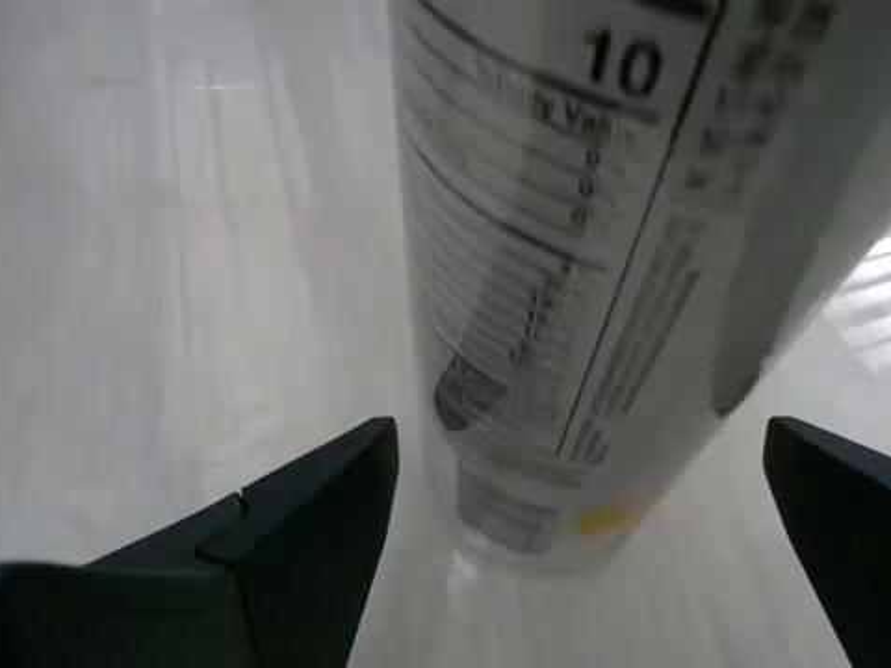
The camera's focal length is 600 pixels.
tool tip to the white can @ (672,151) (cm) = 7
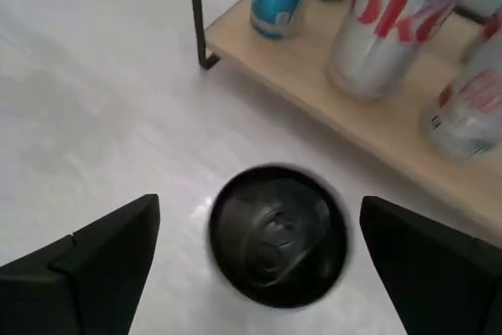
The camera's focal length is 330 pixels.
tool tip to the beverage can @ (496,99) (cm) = 19
